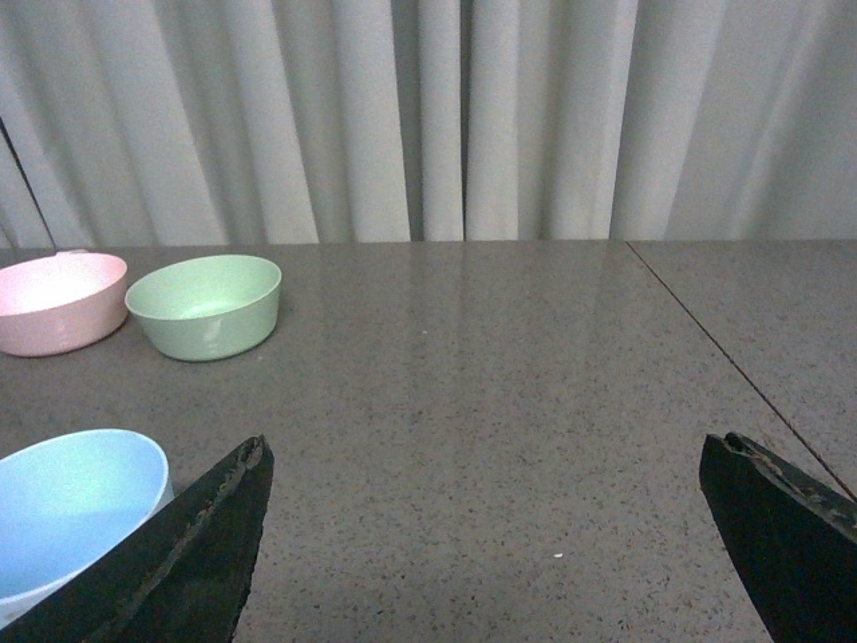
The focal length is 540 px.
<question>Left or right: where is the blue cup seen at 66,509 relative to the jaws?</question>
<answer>Left.</answer>
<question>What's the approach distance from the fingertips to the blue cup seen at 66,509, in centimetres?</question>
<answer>About 8.2 centimetres.</answer>
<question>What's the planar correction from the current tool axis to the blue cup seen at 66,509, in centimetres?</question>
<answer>Left 16.5 centimetres / down 11.2 centimetres.</answer>
